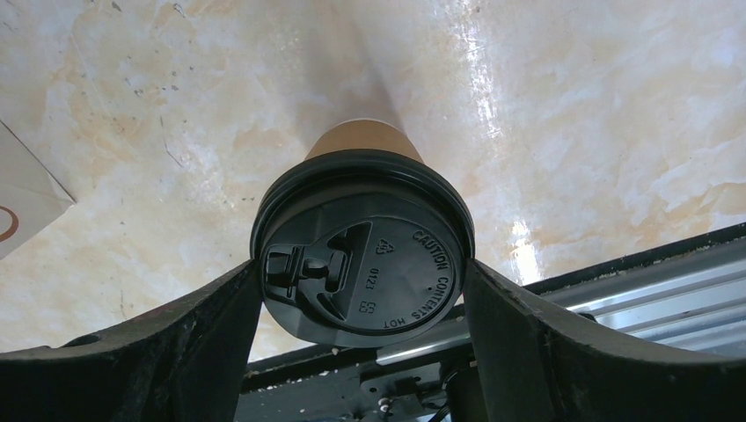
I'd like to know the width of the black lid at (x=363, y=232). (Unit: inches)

Maybe 3.3 in.

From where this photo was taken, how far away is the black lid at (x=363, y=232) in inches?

About 5.1 in.

